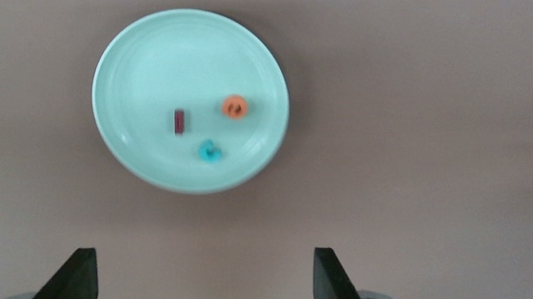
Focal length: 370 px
Which way to the green plate at pixel [179, 59] from the tool tip, left or right? Answer in a sentence. Answer: In the photo, the green plate at pixel [179, 59] is found to the left of the gripper.
Teleop check — nudging the hand 10 cm forward, would it still be short of the green plate at pixel [179, 59]? Answer: yes
